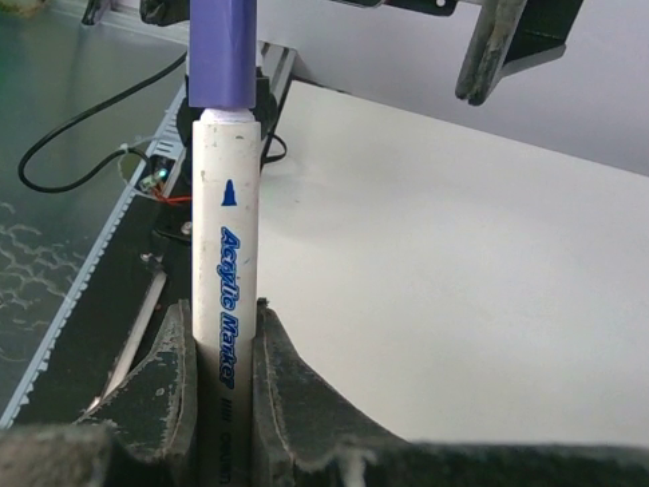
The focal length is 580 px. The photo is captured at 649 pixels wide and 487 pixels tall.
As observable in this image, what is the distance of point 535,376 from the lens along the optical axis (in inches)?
23.15

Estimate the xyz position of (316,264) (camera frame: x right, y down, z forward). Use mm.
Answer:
(-11, 22, 610)

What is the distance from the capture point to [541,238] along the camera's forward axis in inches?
28.35

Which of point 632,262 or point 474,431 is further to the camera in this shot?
point 632,262

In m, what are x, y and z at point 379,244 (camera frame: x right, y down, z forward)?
(0.057, 0.001, 0.651)

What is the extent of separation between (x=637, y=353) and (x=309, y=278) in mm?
345

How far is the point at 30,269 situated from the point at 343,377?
309mm

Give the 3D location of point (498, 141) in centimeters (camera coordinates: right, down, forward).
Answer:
(23.1, -13.9, 83.1)

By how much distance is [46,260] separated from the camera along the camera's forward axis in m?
0.52

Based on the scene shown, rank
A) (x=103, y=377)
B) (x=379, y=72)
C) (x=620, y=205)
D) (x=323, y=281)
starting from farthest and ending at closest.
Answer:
(x=379, y=72), (x=620, y=205), (x=323, y=281), (x=103, y=377)

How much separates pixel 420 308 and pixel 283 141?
27.2 centimetres

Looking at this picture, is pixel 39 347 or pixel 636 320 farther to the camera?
pixel 636 320

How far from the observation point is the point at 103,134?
0.65m

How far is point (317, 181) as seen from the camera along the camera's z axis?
2.269ft

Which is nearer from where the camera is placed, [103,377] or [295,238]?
[103,377]

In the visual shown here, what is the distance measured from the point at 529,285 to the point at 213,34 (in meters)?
0.62

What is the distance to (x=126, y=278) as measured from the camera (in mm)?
532

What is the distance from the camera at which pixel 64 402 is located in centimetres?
44.2

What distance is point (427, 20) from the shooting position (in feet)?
2.66

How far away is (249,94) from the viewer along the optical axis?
0.10m

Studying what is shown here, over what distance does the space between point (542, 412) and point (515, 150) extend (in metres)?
0.39

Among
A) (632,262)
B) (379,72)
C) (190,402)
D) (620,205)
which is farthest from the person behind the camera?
(379,72)

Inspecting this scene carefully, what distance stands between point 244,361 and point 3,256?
0.50 meters
